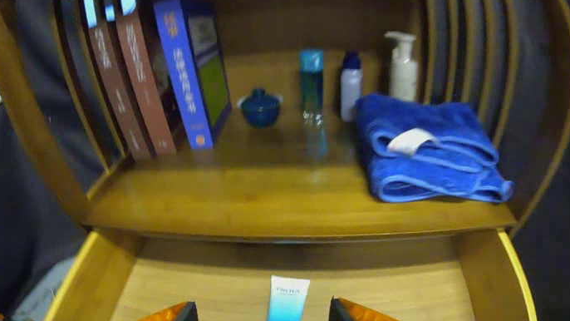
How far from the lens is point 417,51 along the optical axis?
1.443 feet

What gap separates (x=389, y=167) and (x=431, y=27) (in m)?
0.36

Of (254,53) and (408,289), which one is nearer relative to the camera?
(408,289)

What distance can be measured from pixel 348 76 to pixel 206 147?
0.26 m

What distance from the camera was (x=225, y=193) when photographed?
1.003 feet

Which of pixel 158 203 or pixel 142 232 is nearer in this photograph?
pixel 142 232

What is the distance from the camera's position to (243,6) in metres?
0.41

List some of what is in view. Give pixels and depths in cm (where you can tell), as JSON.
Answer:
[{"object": "countertop", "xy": [257, 195], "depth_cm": 30.0}, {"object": "pulled-out drawer", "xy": [90, 282], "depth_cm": 23.5}, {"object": "folded towel", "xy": [427, 149], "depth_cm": 26.0}, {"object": "tube", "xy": [285, 317]}]

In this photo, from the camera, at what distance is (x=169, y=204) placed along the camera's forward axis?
0.29 meters

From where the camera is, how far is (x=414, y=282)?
286 mm

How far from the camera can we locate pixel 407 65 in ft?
1.25

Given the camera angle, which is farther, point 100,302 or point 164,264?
point 164,264

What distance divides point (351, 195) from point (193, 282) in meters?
0.23

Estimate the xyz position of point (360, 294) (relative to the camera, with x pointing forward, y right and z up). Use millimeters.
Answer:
(280, 94, -180)

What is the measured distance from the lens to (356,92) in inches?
16.52

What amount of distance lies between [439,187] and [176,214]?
0.29 m

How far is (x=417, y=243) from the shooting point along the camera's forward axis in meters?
0.34

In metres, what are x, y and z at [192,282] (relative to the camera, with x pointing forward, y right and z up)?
(0.303, -0.119, -0.178)
